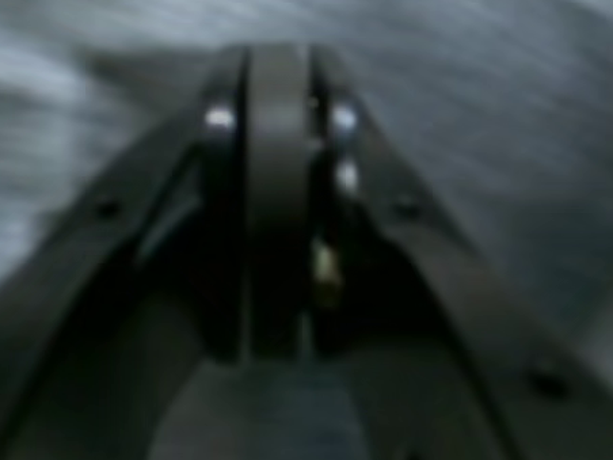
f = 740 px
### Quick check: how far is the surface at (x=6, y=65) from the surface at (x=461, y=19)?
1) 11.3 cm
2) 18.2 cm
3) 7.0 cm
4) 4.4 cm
1) 11.3 cm

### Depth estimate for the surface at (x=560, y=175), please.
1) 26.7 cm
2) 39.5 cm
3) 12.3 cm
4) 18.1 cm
4) 18.1 cm

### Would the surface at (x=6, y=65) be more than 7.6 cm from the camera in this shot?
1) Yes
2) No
1) Yes

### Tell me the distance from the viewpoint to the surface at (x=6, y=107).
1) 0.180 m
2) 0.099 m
1) 0.180 m

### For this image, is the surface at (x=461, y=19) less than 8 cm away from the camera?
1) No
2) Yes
1) No

